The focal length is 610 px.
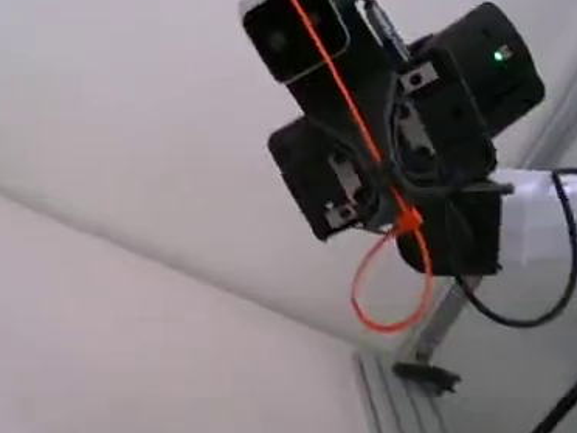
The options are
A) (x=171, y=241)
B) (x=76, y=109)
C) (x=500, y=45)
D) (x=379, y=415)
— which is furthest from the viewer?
(x=171, y=241)

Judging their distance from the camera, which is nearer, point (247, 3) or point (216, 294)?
point (247, 3)

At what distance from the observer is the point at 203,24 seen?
87.1cm

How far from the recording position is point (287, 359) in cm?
89.8

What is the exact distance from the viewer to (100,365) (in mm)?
683

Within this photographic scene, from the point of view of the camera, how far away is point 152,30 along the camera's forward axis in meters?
0.870

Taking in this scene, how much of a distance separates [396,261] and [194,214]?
0.337m

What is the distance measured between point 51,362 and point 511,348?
753 mm

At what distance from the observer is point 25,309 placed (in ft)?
2.336

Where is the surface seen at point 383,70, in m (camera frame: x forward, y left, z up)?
(0.311, -0.047, 0.072)

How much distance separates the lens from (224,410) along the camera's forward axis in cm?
71.4

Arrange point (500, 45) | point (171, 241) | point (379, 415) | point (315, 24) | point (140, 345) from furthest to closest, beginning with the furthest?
1. point (171, 241)
2. point (379, 415)
3. point (140, 345)
4. point (500, 45)
5. point (315, 24)

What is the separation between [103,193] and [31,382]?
0.405 metres

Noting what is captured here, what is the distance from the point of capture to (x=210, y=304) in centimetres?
94.3

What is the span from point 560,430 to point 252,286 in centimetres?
52.3

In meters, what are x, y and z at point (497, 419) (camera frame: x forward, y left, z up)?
(1.070, -0.367, -0.359)

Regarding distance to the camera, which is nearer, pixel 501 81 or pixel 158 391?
pixel 501 81

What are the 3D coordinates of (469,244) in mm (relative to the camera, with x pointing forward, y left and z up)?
(391, -114, -18)

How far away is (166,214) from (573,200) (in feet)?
2.242

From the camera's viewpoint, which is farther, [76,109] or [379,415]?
[76,109]

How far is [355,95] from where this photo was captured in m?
0.284

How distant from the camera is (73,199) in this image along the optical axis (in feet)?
3.130

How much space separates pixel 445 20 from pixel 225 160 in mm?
373
